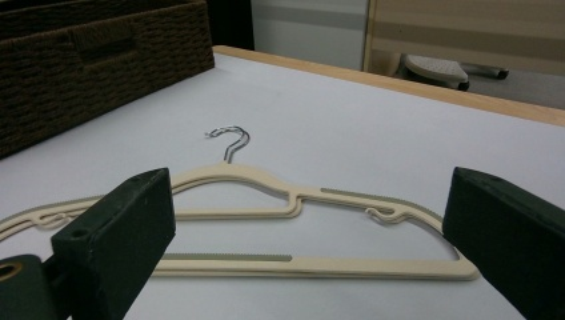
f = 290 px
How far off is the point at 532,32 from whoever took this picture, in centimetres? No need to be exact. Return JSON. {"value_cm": 108}
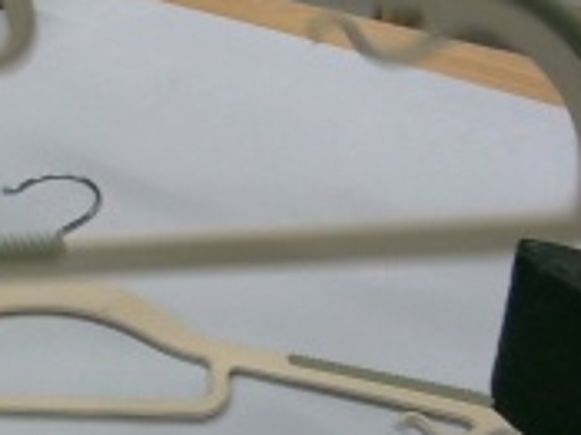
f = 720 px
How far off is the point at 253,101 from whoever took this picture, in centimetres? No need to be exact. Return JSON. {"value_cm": 43}
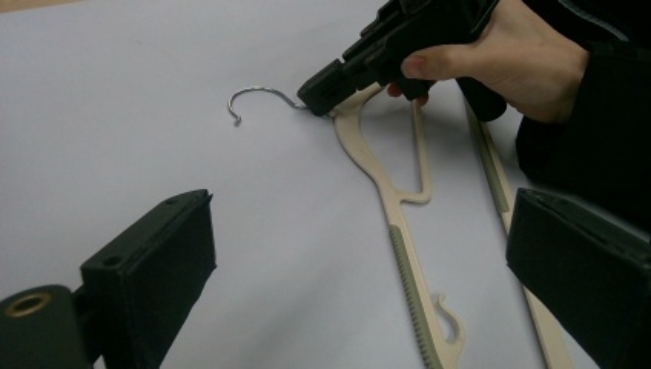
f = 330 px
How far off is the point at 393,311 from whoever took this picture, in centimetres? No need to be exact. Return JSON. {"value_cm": 16}
